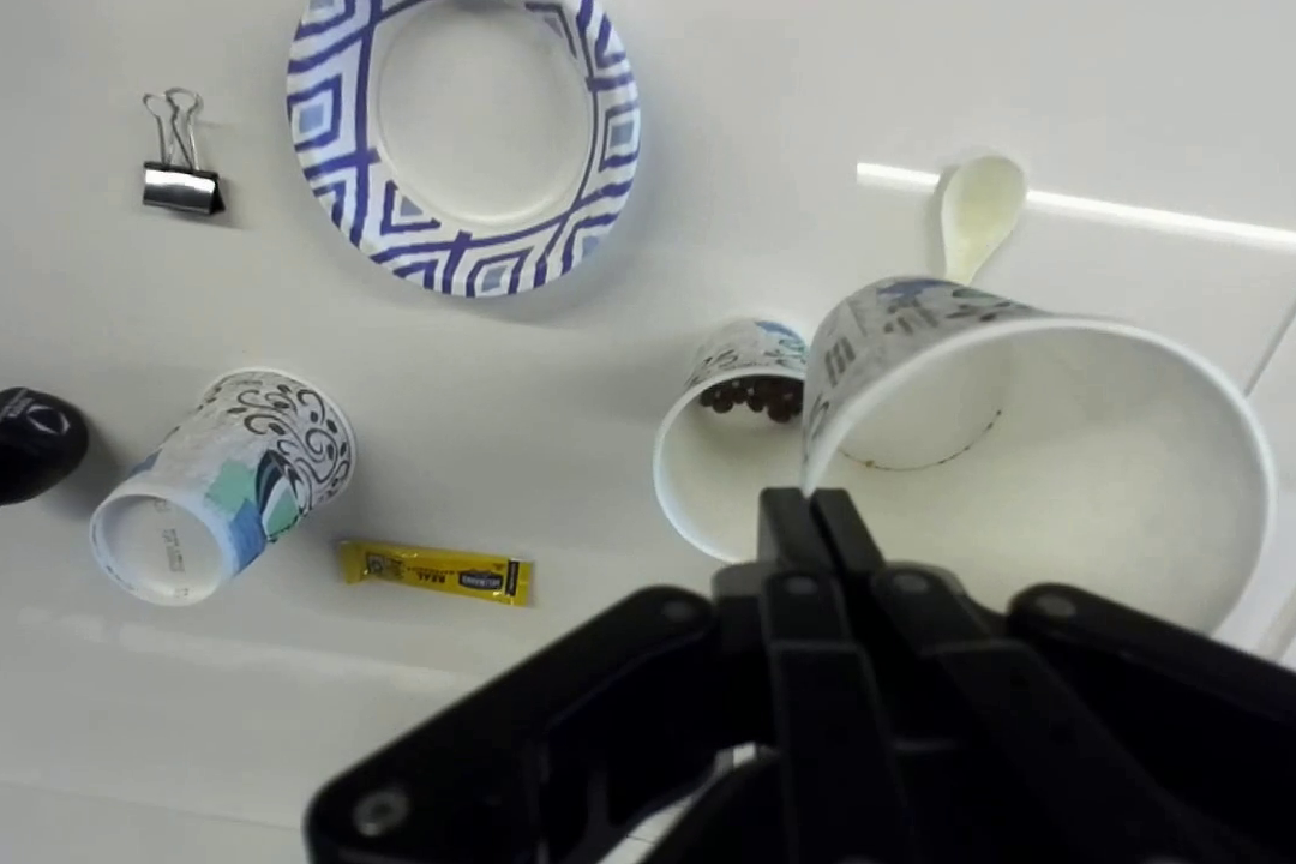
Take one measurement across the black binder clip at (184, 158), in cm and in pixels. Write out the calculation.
Actual size: about 5.6 cm
Opposite edges: (184, 89), (184, 211)
Size in the image = 211 - 89 = 122 px
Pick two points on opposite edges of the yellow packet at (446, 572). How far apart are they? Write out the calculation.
Actual size: about 11.2 cm
Opposite edges: (340, 558), (530, 584)
Size in the image = sqrt((530 - 340)^2 + (584 - 558)^2) = 192 px
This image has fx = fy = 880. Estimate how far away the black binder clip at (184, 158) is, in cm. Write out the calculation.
Distance from the camera = focal length * actual size / size in the image = 880 * 5.6 / 122 = 40.4 cm
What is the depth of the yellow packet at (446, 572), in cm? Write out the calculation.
Distance from the camera = focal length * actual size / size in the image = 880 * 11.2 / 192 = 51.3 cm
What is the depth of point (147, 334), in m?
0.464
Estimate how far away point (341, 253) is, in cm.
43.7
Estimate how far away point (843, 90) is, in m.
0.387
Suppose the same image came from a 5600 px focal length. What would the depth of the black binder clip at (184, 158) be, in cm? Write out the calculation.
Distance from the camera = focal length * actual size / size in the image = 5600 * 5.6 / 122 = 257.0 cm
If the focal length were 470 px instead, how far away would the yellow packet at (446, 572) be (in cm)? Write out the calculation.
Distance from the camera = focal length * actual size / size in the image = 470 * 11.2 / 192 = 27.4 cm
